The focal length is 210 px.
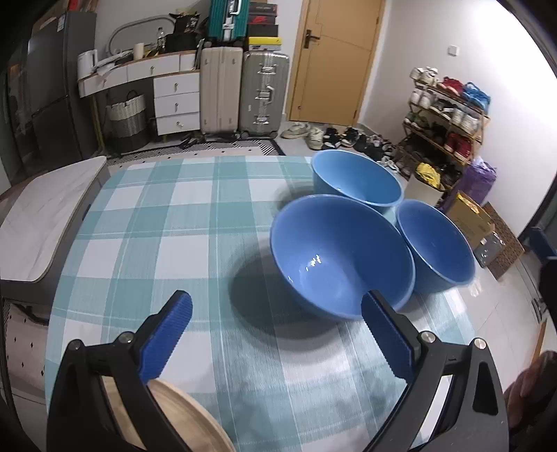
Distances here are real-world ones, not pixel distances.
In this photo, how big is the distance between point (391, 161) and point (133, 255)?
5.414 feet

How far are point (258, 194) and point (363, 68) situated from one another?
243.0 cm

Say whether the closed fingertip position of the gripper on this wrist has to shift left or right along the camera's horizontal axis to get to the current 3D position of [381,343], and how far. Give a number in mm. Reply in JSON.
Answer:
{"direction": "right", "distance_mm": 49}

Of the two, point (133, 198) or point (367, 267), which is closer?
point (367, 267)

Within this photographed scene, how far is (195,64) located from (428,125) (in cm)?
183.7

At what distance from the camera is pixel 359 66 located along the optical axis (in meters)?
1.707

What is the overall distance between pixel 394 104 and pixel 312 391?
95.40 inches

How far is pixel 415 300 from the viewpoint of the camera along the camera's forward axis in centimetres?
27.1

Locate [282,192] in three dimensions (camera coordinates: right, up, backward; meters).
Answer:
(0.011, 0.074, -0.408)

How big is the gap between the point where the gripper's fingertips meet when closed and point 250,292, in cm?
13.8

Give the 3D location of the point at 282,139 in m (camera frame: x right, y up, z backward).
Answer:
(0.049, 0.768, -1.676)

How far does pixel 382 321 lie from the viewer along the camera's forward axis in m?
0.082

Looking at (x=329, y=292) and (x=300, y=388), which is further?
(x=329, y=292)

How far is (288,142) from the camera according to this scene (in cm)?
164.7

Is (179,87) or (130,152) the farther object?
(130,152)

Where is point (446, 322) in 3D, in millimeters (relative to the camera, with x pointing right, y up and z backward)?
(277, -149, -243)

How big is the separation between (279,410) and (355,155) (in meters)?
0.429

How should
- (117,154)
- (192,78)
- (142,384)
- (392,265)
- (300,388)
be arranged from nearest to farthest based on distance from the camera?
1. (142,384)
2. (300,388)
3. (392,265)
4. (192,78)
5. (117,154)

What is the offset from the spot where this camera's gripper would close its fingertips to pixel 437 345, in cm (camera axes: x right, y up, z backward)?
(6.1, -0.9, 7.6)

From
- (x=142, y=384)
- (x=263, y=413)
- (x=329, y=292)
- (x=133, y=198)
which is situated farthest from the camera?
(x=133, y=198)

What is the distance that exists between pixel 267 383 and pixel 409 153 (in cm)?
186.0

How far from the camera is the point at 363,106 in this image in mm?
2114

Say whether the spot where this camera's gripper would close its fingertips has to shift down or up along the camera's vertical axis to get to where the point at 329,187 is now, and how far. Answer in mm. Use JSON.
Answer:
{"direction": "up", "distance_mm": 96}

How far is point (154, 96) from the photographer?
112.9 centimetres

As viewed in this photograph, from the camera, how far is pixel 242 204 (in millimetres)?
371

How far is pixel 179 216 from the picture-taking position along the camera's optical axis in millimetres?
330

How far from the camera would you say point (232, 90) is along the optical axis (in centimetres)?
128.5
